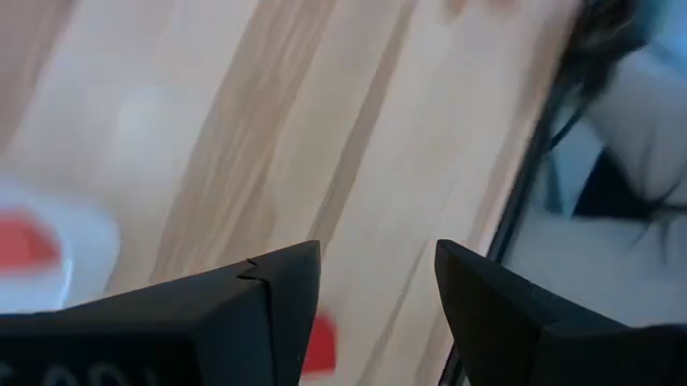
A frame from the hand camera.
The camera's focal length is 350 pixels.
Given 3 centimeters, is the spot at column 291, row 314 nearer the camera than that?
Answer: nope
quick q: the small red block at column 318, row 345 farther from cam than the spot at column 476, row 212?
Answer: nope
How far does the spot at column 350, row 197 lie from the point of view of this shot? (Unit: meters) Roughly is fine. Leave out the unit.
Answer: 0.26
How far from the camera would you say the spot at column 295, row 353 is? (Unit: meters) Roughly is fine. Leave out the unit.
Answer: 0.08
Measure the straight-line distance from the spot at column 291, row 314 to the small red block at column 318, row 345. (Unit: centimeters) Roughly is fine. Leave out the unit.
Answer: 19
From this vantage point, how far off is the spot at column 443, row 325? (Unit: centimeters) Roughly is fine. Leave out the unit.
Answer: 29
